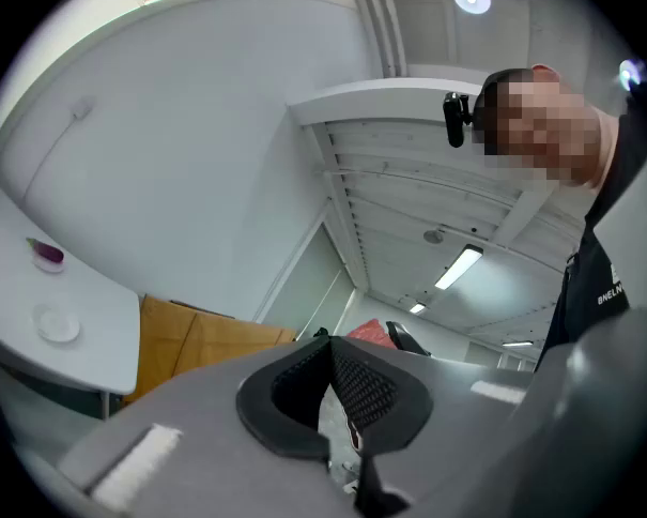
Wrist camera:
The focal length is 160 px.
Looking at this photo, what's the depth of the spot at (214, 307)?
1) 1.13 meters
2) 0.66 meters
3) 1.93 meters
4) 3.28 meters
1
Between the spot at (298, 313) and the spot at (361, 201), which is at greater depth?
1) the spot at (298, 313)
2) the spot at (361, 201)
1
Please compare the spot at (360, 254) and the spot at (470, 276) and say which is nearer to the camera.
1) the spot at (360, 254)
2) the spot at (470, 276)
2
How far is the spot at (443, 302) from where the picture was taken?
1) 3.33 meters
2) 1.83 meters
1
